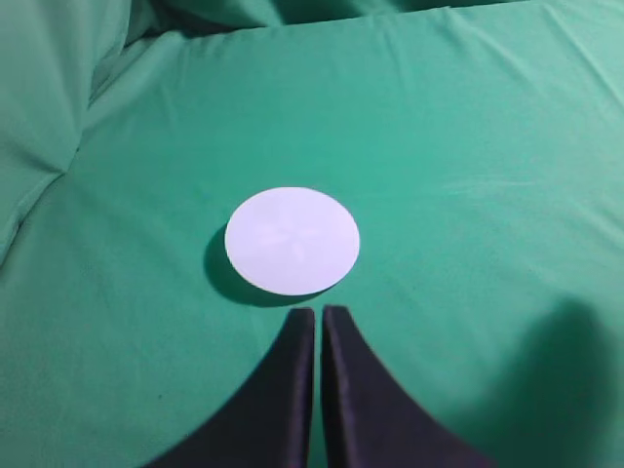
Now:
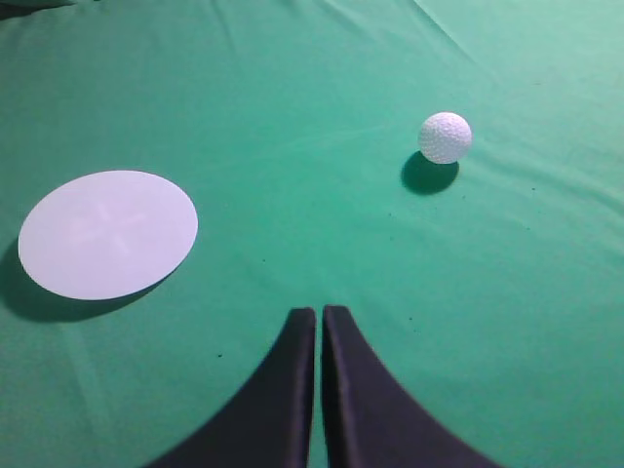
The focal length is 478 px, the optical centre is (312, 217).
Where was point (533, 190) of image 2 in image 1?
out of view
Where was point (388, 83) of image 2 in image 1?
[547, 139]
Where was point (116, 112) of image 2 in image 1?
[298, 133]
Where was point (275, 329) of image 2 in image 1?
[418, 351]
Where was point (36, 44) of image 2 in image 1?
[237, 61]
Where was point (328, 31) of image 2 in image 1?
[493, 78]
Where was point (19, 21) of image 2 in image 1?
[223, 38]
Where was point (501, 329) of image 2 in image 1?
out of view
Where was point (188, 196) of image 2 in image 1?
[353, 219]
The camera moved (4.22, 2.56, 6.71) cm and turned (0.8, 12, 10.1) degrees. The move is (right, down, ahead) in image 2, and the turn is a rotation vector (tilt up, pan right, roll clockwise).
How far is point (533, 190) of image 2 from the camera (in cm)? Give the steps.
In image 1: out of view, so can't triangulate
Depth by eye ≈ 36.5 cm
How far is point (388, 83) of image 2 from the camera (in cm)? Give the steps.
In image 1: (547, 139)
Lens distortion: small
With the camera's turn undone = (547, 139) rotated by (-0.8, -12, -10.1) degrees = (418, 123)
Disparity in y = 123 − 83 = 40 px
Pixels from centre = 123 − 217 = -94 px
Depth = (focal length × move down − pixels from centre × move ahead) / disparity = (478 × 2.56 − (-94) × 6.71) / 40 = (1223.68 − (-630.74)) / 40 = 1854.42 / 40 = 46.4 cm
